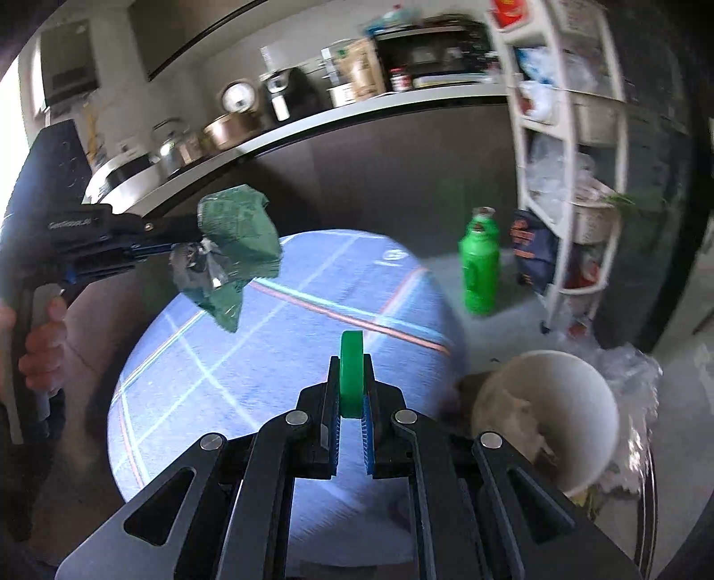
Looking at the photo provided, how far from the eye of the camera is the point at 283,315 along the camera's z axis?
35.9 cm

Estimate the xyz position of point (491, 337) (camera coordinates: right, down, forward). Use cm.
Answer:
(49.7, 13.3, 86.7)

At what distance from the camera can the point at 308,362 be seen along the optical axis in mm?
283

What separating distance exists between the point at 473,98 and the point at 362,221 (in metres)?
0.73

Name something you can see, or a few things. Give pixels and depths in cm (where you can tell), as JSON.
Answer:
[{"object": "white shelf rack", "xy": [567, 147]}, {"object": "white bin", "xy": [549, 415], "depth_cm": 33.4}, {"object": "green bottle cap", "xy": [351, 373], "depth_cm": 9.9}, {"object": "dark bag", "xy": [533, 254], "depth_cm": 73.4}]

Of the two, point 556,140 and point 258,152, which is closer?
point 556,140

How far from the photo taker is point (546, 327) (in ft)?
2.52

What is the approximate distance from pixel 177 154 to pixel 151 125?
0.61 m

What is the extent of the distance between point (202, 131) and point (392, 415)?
5.055ft

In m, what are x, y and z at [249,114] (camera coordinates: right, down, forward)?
(-0.501, -0.923, 1.068)

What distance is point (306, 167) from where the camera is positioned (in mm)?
1062

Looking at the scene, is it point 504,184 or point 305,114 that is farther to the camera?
point 305,114

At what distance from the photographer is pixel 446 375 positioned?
233 mm

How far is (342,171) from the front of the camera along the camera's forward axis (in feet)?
3.45

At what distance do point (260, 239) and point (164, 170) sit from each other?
1.30 m

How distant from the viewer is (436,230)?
1149mm

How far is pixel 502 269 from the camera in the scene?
3.560 ft

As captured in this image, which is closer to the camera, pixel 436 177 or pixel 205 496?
pixel 205 496
